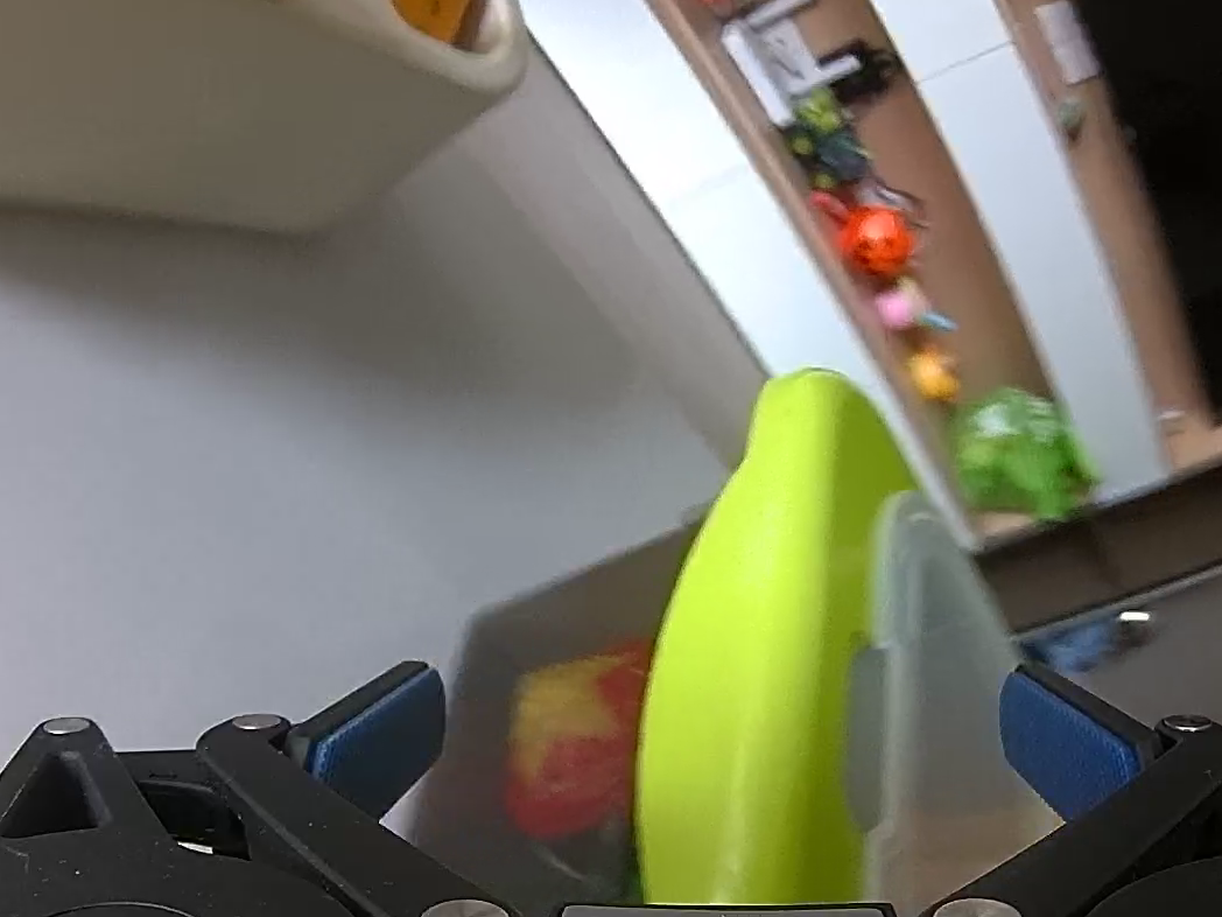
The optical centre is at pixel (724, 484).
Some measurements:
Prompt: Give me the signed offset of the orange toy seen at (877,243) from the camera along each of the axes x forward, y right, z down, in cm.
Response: (173.7, 31.8, -43.2)

